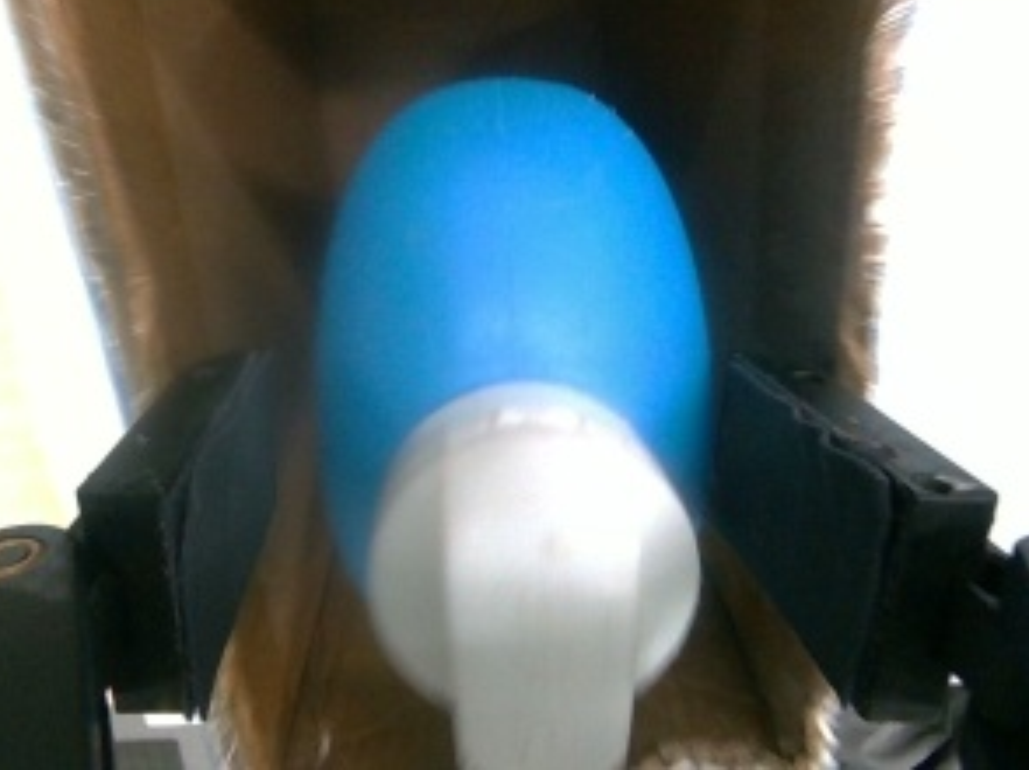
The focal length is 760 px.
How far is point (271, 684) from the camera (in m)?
0.134
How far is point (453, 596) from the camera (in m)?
0.060
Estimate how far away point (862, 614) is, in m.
0.072
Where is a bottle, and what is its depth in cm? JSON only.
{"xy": [516, 348], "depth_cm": 7.1}
